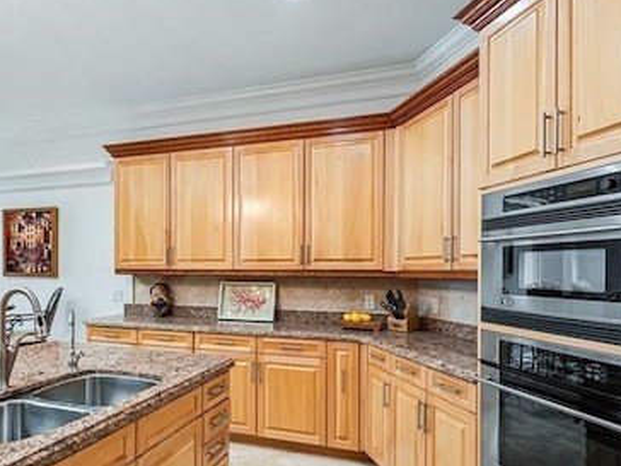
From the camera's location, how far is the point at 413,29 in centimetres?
340

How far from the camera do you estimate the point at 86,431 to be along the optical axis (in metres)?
1.17

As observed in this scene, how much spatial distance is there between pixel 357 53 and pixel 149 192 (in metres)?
2.02

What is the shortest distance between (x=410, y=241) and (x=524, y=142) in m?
1.41

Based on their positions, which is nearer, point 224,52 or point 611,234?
point 611,234

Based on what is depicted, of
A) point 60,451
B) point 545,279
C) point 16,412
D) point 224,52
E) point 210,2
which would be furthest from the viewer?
point 224,52

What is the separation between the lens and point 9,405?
144cm

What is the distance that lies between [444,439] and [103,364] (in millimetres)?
1690

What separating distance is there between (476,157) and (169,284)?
9.33 ft

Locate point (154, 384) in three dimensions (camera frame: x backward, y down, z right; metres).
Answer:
(-1.75, 0.60, -0.62)

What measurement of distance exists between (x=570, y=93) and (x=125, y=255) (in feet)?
11.3

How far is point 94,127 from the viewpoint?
4.70 metres

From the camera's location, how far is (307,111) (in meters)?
4.21

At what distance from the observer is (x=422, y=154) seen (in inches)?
130

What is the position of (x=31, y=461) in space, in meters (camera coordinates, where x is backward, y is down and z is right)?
(-0.97, 0.53, -0.65)

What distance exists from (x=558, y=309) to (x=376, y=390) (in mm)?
1581

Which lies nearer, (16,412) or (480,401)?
(16,412)

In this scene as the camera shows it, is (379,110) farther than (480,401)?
Yes

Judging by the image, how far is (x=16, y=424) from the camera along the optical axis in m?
1.45

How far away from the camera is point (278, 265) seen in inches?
149

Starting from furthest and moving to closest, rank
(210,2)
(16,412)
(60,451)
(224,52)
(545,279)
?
(224,52), (210,2), (545,279), (16,412), (60,451)

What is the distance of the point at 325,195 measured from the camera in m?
3.74

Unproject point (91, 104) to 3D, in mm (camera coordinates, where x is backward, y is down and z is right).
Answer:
(-4470, -1263, -2174)
